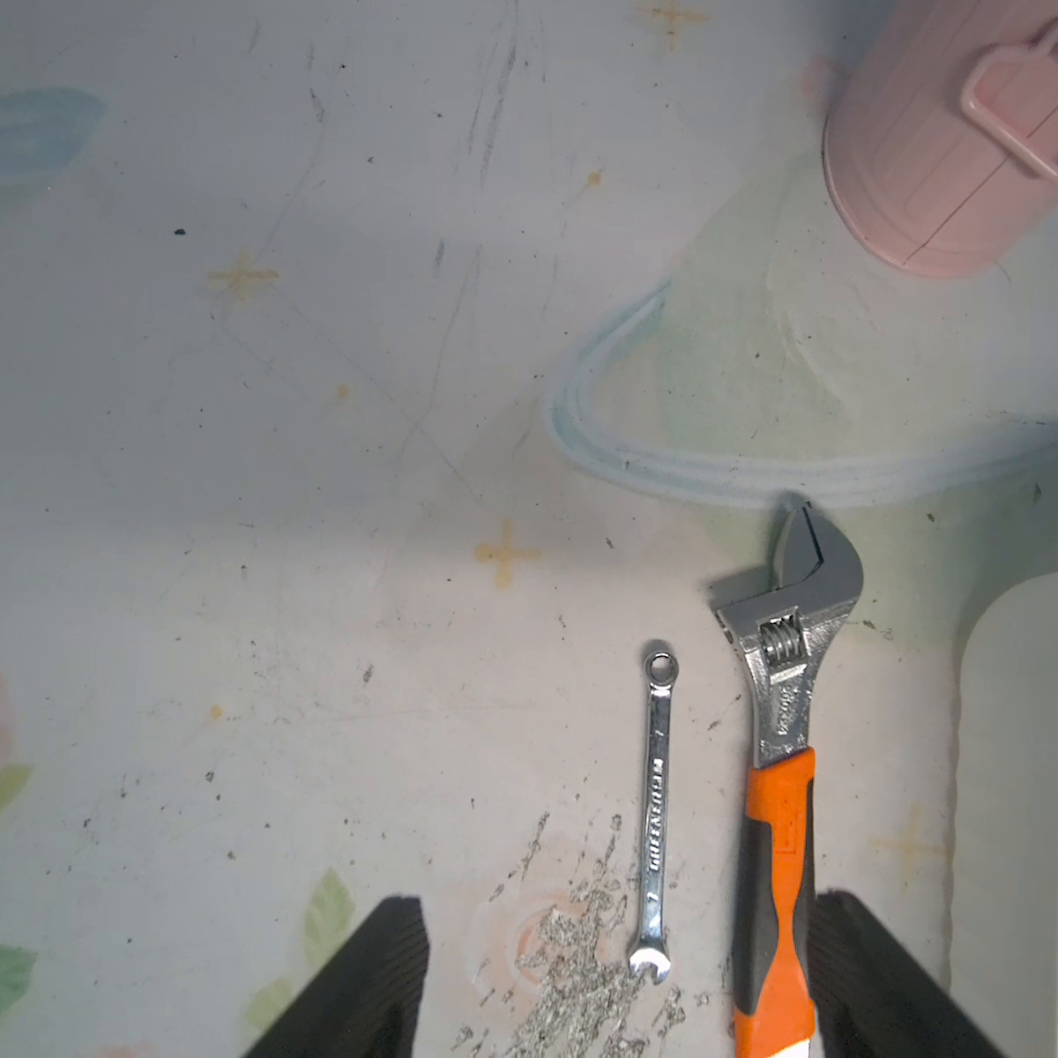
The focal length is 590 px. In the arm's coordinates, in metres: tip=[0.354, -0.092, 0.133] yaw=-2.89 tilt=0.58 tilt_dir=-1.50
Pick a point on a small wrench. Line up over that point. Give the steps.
Small wrench: at (648, 957)
Where the gripper would land: (576, 741)
Error right in the image: about 0.026 m
Error up in the image: about -0.072 m
Image right, in the arm's axes = (cos(yaw), sin(yaw)) = (cos(-2.89), sin(-2.89)) = (-0.969, -0.249)
Image up, in the arm's axes = (-sin(yaw), cos(yaw)) = (0.249, -0.969)
Move = error right * image right + error up * image up = 0.026 * (-0.969, -0.249) + (-0.072) * (0.249, -0.969) = (-0.043, 0.063) m
Goal = tip + move = (0.354, -0.092) + (-0.043, 0.063) = (0.311, -0.029) m
Distance to move = sqrt((-0.043)^2 + 0.063^2) = 0.076 m
Lined up already (within 0.02 m)? 0.076 >= 0.02, so no
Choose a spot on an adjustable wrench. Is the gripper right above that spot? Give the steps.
Adjustable wrench: at (784, 626)
Where the gripper would land: (576, 741)
Error right in the image: about 0.075 m
Error up in the image: about 0.040 m
Image right, in the arm's axes = (cos(yaw), sin(yaw)) = (cos(-2.89), sin(-2.89)) = (-0.969, -0.249)
Image up, in the arm's axes = (-sin(yaw), cos(yaw)) = (0.249, -0.969)
Move = error right * image right + error up * image up = 0.075 * (-0.969, -0.249) + 0.040 * (0.249, -0.969) = (-0.063, -0.057) m
Goal = tip + move = (0.354, -0.092) + (-0.063, -0.057) = (0.291, -0.149) m
Distance to move = sqrt((-0.063)^2 + (-0.057)^2) = 0.085 m
Lined up (within 0.02 m)? 0.085 >= 0.02, so no
